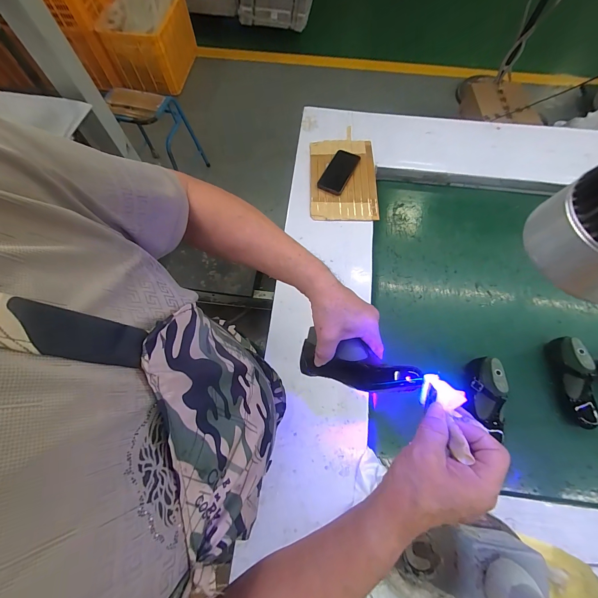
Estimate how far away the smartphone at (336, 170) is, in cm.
89.0
